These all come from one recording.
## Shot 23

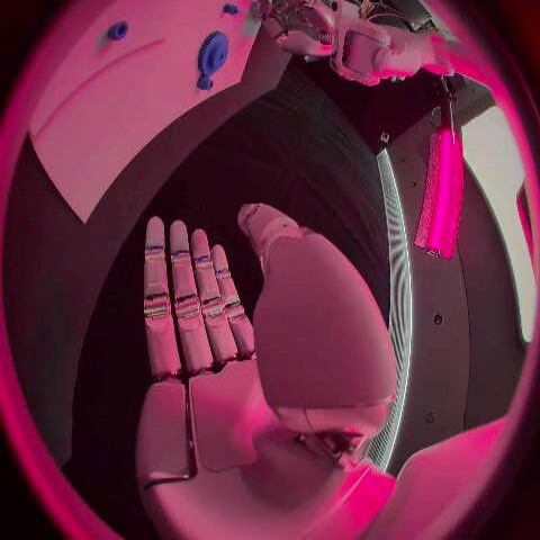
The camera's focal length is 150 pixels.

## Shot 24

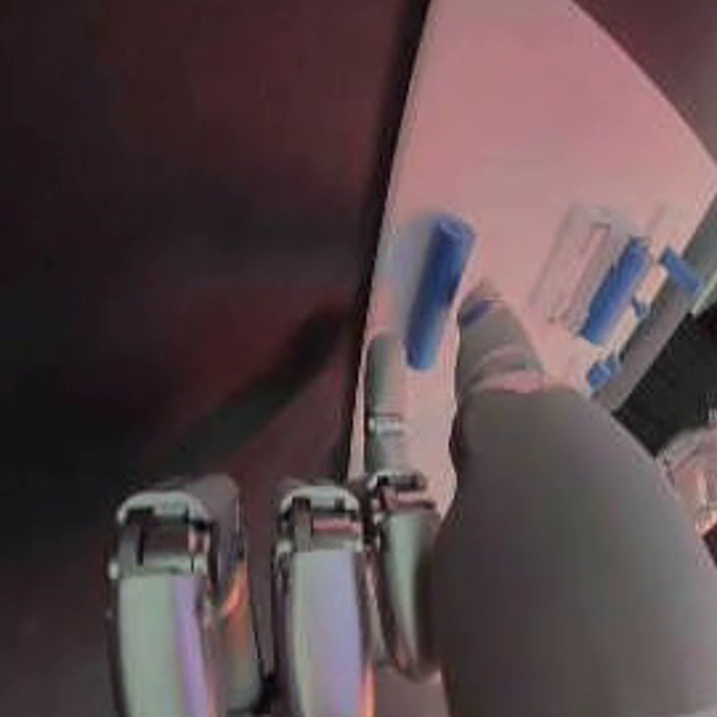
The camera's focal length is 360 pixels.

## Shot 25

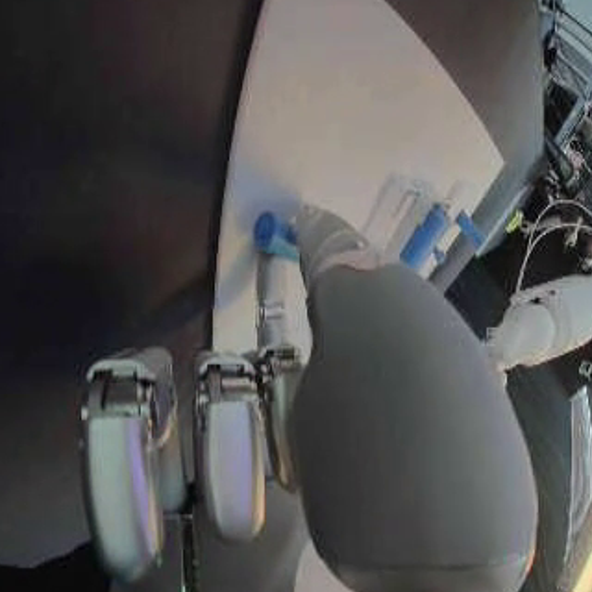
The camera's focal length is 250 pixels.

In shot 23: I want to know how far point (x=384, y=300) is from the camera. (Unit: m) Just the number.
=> 1.30
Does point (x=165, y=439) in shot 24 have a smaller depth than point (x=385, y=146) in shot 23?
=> Yes.
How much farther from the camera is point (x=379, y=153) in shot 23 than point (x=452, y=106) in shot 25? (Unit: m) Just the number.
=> 1.98
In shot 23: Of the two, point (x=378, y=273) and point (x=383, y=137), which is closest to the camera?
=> point (x=378, y=273)
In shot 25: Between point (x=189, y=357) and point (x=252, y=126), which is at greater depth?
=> point (x=189, y=357)
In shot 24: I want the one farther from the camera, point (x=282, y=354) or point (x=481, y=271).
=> point (x=481, y=271)
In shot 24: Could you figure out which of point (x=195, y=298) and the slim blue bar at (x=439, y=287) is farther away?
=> slim blue bar at (x=439, y=287)
